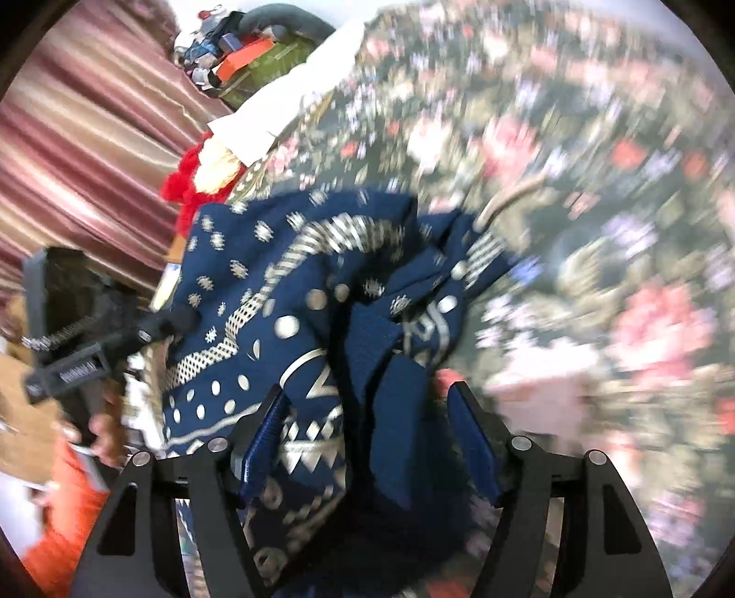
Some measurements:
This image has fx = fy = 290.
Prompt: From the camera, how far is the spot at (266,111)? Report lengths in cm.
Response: 42.5 cm

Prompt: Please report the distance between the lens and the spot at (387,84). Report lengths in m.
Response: 0.302 m

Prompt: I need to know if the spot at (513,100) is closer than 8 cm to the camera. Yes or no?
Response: No

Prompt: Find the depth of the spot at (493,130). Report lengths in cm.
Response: 17.6 cm

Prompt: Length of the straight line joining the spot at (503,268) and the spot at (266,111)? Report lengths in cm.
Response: 50.6 cm

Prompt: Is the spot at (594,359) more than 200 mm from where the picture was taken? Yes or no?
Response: No

